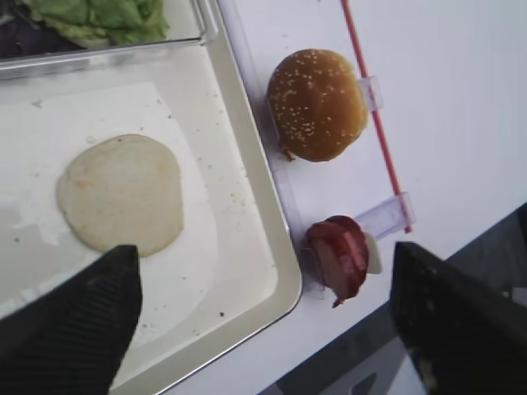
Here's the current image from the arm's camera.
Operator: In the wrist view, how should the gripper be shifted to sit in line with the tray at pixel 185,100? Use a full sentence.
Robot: To center the tray at pixel 185,100 on the tool axis, the gripper moves 6.3 centimeters left and 0.9 centimeters up.
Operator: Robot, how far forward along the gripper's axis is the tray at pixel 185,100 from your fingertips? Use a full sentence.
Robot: In the pointing direction, the distance still to close between the jaws and the tray at pixel 185,100 is 23.0 centimeters.
